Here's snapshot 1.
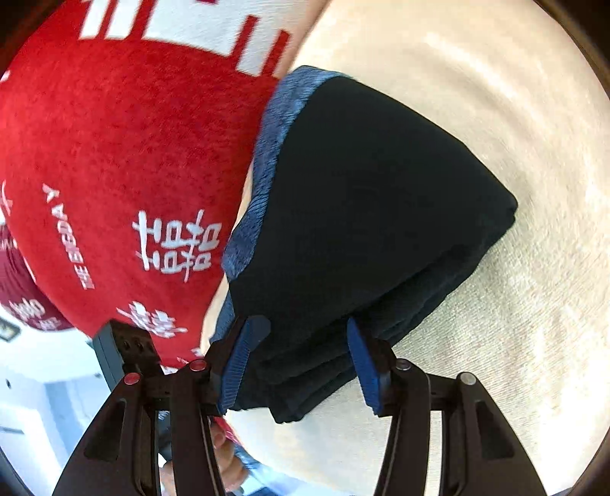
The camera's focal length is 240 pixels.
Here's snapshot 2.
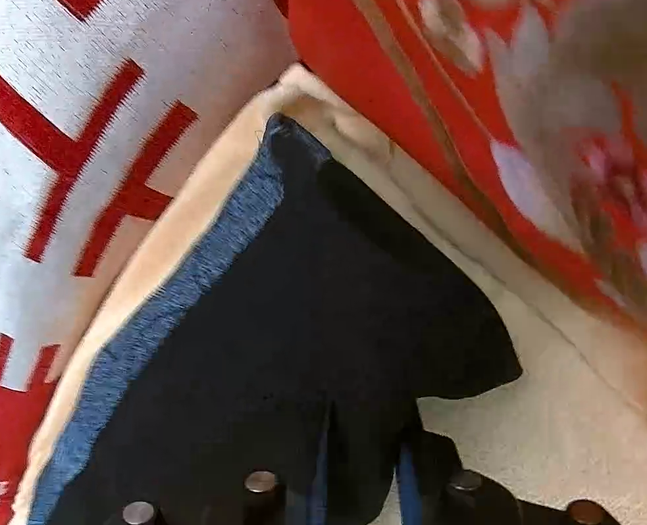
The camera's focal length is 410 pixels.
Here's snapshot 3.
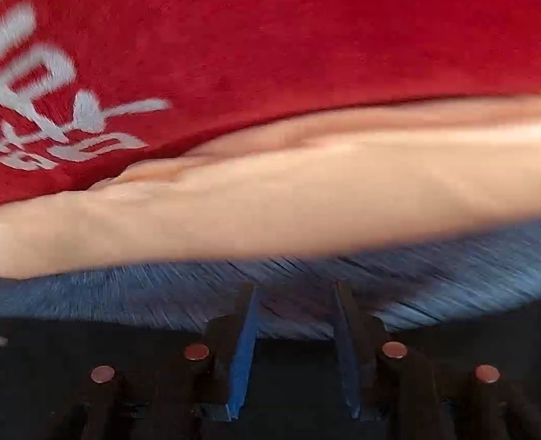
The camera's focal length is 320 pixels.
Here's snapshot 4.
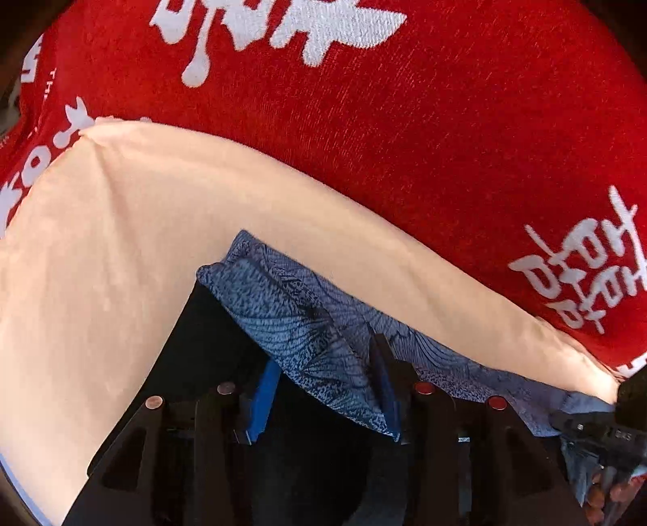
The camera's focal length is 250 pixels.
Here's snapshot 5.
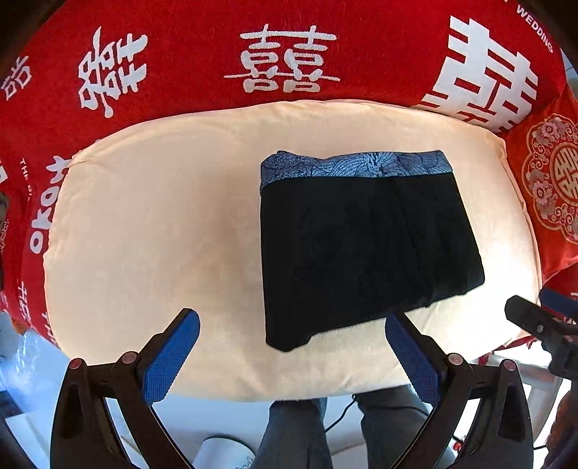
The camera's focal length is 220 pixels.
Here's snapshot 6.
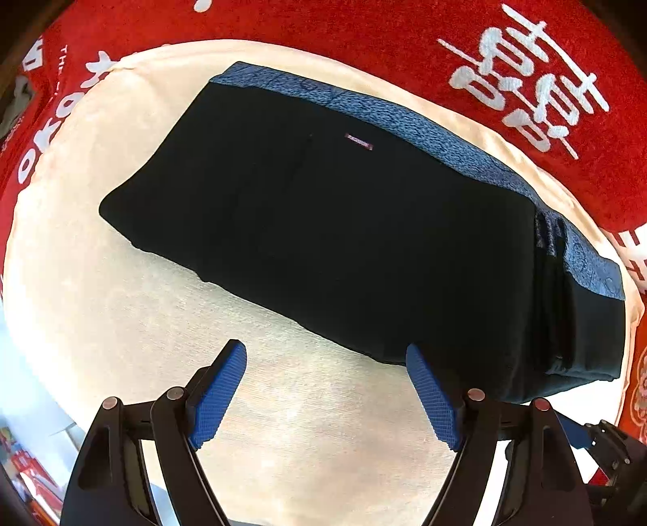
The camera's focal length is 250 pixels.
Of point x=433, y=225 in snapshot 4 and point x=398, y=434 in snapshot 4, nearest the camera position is point x=398, y=434 in snapshot 4.
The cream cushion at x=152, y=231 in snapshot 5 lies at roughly 30.8 centimeters from the camera.
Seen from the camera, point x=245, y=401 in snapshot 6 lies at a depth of 15.2 centimeters.
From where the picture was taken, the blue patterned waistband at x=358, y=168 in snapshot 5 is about 24.0 centimeters away.
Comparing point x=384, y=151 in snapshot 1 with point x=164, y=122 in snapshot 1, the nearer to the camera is point x=384, y=151 in snapshot 1.
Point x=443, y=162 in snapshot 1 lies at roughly 8.4 centimeters from the camera.
